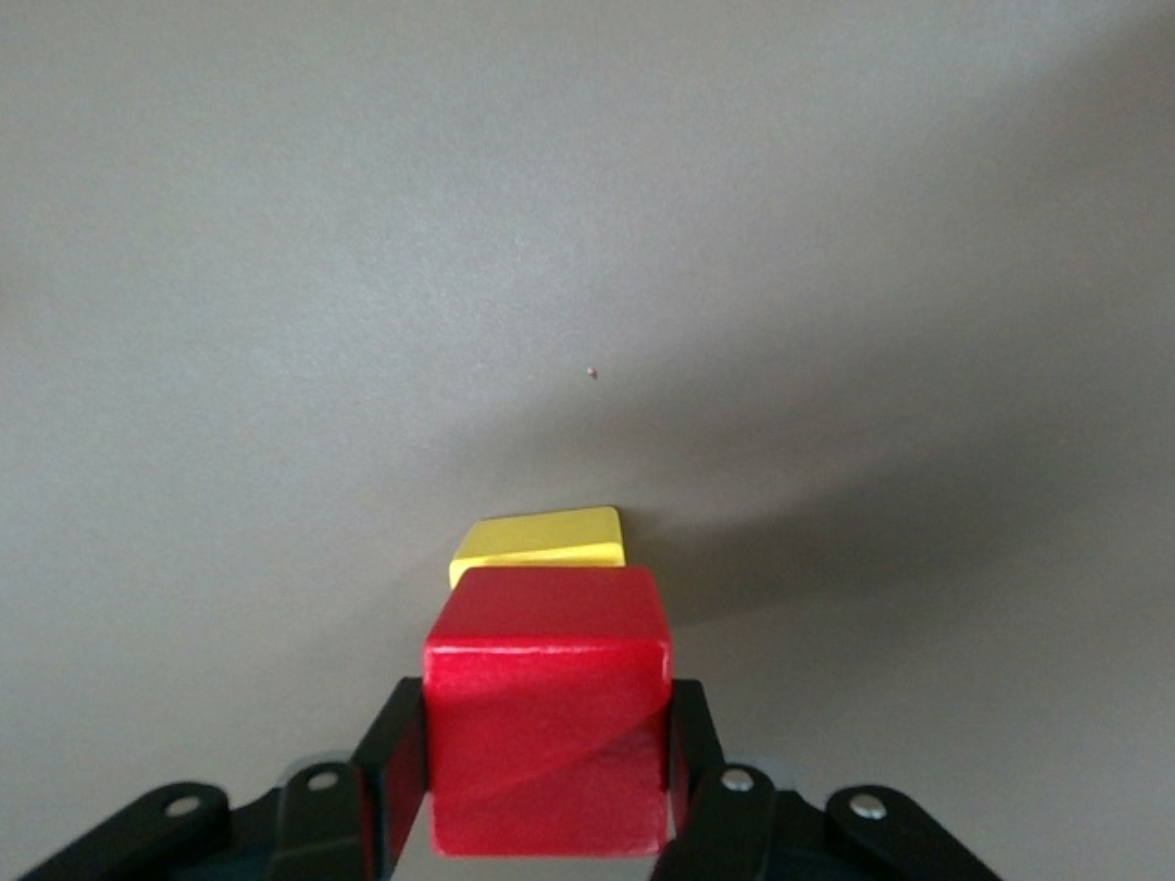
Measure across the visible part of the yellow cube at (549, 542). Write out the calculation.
Physical size ≈ 5.0 cm
Edge pixels: (454, 555), (622, 533)
Size in pixels = √((622 - 454)² + (555 - 533)²) = 169 px
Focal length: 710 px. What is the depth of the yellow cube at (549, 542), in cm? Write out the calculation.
Depth = focal length · physical size / size in pixels = 710 · 5.0 / 169 = 21.0 cm
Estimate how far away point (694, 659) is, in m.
0.255
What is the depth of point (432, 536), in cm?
24.6
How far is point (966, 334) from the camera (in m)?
0.239
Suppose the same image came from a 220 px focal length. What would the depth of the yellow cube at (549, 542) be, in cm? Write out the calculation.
Depth = focal length · physical size / size in pixels = 220 · 5.0 / 169 = 6.5 cm
